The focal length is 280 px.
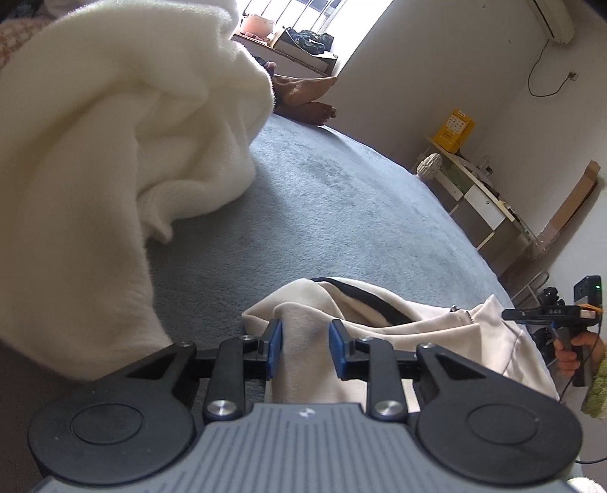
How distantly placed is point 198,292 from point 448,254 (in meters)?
0.54

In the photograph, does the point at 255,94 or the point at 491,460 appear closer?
the point at 491,460

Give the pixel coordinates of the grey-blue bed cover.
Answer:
[342,209]

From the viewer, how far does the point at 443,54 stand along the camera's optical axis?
120.1 centimetres

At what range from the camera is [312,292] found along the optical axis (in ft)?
0.64

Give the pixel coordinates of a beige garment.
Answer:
(436, 330)

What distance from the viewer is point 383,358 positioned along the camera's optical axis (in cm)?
8.8

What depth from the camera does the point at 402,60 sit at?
1231 millimetres

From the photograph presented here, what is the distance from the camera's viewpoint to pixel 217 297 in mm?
195

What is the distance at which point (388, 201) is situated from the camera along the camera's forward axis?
0.56 metres

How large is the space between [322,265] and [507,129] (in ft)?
6.89

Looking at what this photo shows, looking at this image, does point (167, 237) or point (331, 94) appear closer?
point (167, 237)

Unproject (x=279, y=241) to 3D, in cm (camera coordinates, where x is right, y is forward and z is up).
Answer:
(-2.6, 28.0, 2.0)

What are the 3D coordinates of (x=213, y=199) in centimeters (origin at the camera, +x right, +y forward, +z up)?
(-8.2, 23.8, 5.4)

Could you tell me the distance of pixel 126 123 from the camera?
0.13 m

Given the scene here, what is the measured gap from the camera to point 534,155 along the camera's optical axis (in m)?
1.32

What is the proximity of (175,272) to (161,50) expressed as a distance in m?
0.16

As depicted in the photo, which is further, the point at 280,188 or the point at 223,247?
the point at 280,188

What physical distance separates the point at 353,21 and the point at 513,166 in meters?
1.41
